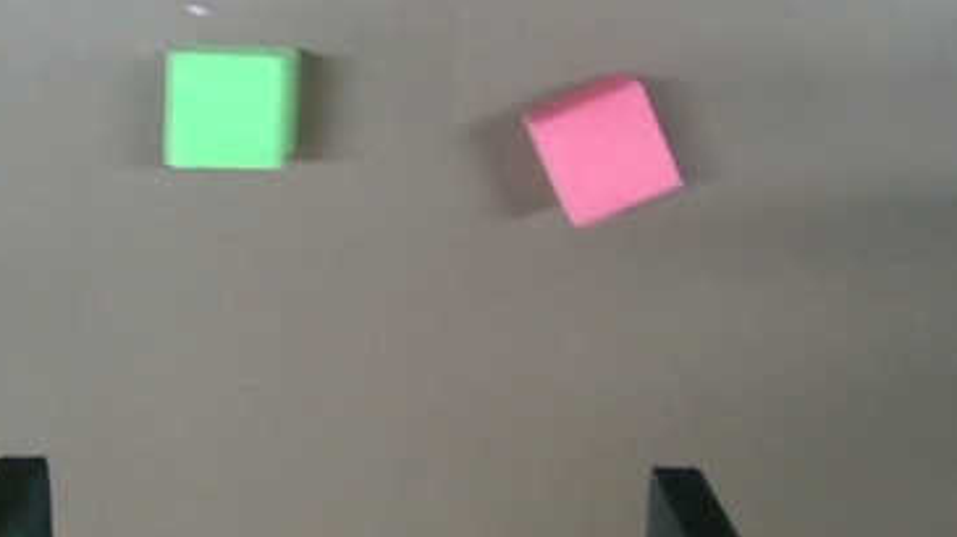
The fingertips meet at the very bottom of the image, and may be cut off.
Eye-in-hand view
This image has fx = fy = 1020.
From the hand's current position, the bright pink block at (x=606, y=161) is to the right.
By my estimate, the bright pink block at (x=606, y=161) is 0.531 m from the camera.
The gripper, to aim squarely at the bright pink block at (x=606, y=161), must move in the image up.
